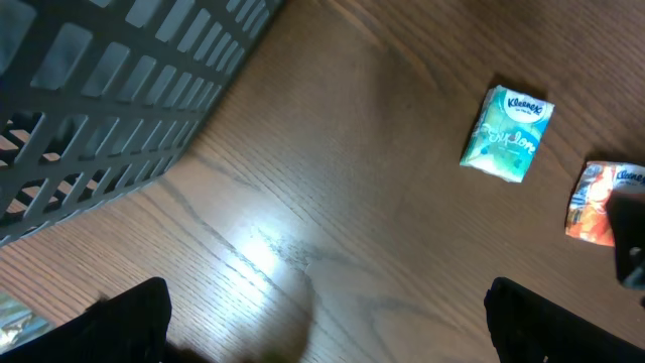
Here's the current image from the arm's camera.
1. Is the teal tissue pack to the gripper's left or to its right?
right
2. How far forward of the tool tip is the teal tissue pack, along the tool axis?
8.2 in
